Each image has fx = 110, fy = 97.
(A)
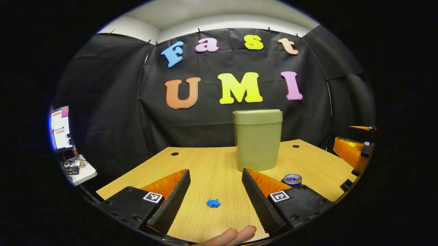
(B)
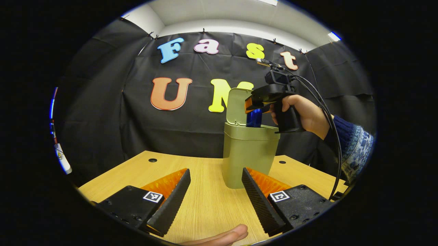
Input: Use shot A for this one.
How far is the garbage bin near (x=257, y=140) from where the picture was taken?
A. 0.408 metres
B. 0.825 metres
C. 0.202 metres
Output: A
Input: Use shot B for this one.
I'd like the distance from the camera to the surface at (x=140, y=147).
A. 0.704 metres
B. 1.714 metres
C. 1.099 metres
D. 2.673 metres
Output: A
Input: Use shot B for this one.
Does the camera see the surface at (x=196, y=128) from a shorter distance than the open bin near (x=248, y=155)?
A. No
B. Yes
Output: A
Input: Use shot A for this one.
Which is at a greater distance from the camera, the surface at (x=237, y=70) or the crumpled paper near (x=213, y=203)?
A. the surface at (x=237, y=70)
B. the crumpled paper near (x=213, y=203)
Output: A
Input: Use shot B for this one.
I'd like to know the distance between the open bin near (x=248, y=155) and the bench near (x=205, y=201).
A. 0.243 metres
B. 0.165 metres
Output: A
